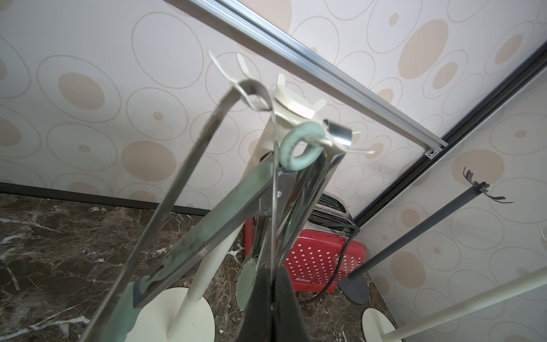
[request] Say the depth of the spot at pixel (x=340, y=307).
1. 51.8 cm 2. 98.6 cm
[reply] 1
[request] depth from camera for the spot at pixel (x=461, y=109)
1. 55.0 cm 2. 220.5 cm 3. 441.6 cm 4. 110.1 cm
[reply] 1
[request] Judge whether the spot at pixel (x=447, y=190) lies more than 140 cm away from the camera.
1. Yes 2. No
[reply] 2
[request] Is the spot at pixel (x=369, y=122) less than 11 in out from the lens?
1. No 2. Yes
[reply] 1
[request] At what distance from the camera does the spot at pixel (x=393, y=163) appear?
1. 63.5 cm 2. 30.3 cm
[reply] 1
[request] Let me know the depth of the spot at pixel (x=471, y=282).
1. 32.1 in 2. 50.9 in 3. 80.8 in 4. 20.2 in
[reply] 4
